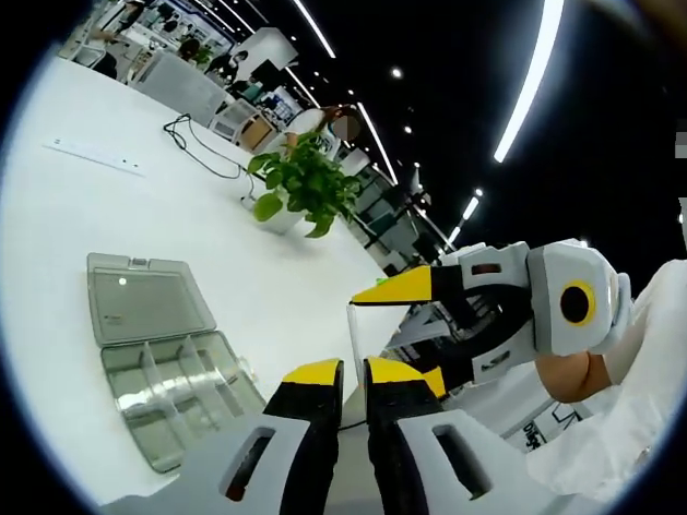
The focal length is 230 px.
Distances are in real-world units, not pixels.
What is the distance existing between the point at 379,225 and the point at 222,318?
1954 millimetres

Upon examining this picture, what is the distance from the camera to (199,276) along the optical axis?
0.324 m

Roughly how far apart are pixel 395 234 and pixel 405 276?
538.1 centimetres

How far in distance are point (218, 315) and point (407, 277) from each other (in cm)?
29.9

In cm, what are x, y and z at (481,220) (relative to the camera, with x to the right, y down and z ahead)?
(298.1, -79.9, 431.6)

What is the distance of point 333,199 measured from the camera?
0.636m

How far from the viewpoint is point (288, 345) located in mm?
390

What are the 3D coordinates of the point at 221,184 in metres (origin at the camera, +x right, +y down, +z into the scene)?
(-0.373, -0.220, 0.604)

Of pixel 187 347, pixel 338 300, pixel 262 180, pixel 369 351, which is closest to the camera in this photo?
pixel 187 347

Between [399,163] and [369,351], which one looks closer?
[369,351]

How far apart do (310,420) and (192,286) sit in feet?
0.941

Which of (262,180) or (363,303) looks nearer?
(363,303)

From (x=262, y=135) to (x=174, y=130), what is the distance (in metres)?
4.430

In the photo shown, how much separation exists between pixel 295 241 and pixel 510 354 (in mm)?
731

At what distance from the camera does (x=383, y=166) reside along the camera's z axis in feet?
17.721

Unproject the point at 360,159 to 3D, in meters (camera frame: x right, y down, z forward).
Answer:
(0.421, -2.425, 5.338)

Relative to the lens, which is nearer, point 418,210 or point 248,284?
point 248,284

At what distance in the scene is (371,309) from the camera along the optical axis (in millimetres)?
916

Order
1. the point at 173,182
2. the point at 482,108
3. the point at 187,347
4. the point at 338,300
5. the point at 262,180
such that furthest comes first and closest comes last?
the point at 482,108, the point at 262,180, the point at 338,300, the point at 173,182, the point at 187,347

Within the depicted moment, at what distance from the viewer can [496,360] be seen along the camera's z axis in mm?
119

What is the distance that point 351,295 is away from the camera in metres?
0.842

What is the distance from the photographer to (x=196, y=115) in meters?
0.777

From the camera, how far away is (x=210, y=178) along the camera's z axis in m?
0.570
